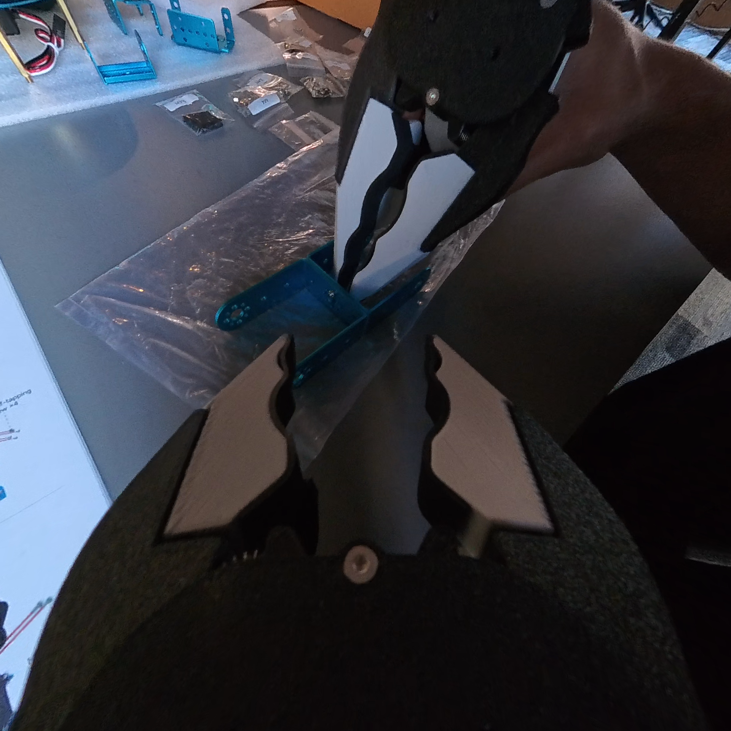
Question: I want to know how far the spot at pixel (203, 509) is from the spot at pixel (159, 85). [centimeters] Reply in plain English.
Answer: In the real scene, the spot at pixel (203, 509) and the spot at pixel (159, 85) are separated by 39.1 cm, point to point.

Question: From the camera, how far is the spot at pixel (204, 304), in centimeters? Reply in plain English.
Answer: The z-distance from the camera to the spot at pixel (204, 304) is 19.3 cm.

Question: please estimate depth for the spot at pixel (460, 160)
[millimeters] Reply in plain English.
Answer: The range from the camera to the spot at pixel (460, 160) is 134 mm.

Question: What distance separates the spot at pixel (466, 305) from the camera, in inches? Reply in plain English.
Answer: The spot at pixel (466, 305) lies at roughly 8.8 in from the camera.

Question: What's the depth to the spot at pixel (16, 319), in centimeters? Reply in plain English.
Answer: The spot at pixel (16, 319) is at a depth of 17.2 cm.

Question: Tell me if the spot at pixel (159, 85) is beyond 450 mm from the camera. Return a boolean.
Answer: False

